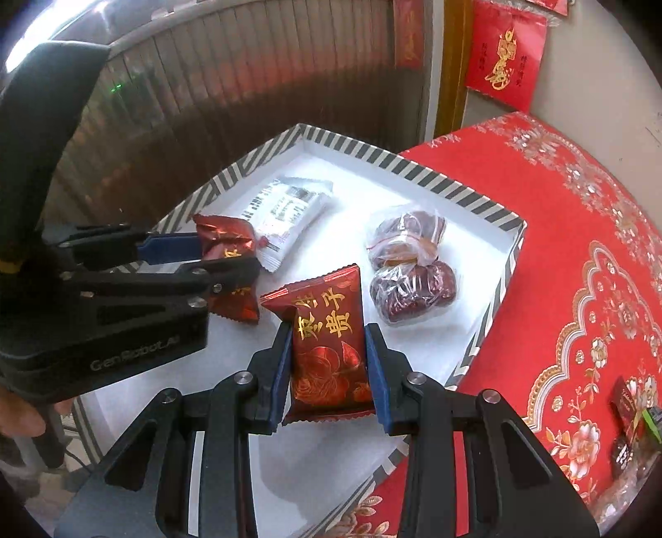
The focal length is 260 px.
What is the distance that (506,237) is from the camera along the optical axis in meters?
0.152

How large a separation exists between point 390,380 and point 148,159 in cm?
38.1

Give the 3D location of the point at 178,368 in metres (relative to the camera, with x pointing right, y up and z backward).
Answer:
(-0.103, -0.067, -0.144)

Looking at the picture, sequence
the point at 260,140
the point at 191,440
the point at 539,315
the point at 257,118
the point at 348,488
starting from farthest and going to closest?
1. the point at 260,140
2. the point at 257,118
3. the point at 539,315
4. the point at 348,488
5. the point at 191,440

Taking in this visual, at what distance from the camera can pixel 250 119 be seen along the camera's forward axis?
322mm

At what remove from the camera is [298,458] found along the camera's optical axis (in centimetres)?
11.1

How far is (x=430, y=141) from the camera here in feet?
0.839

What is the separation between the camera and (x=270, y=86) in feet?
0.985

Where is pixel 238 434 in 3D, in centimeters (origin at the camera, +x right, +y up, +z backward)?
(-2.4, -4.4, -5.5)

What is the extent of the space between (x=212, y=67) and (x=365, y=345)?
1.203 ft

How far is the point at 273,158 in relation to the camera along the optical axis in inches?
8.92

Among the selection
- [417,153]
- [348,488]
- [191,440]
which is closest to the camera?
[191,440]

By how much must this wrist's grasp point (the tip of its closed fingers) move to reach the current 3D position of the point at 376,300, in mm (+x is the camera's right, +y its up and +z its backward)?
(25, 20, -9)

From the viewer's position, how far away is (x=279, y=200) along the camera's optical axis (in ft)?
0.617

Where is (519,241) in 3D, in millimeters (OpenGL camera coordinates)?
(126, 19, -132)

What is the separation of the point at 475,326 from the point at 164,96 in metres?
0.406

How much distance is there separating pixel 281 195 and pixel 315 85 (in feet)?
0.934

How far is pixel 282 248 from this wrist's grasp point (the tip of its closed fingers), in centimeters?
7.5

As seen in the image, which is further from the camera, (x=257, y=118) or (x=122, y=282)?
(x=257, y=118)

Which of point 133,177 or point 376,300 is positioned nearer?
point 376,300

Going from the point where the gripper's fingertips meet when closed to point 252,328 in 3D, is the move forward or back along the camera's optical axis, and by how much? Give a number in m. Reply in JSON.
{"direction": "forward", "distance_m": 0.026}

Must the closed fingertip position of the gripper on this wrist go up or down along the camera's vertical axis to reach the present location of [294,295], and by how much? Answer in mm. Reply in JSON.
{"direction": "up", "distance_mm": 25}

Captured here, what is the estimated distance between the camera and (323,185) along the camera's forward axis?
0.196 m

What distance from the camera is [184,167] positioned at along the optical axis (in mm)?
311

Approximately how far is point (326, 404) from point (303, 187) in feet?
0.517

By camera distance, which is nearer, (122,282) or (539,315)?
(122,282)

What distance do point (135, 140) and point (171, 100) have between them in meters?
0.072
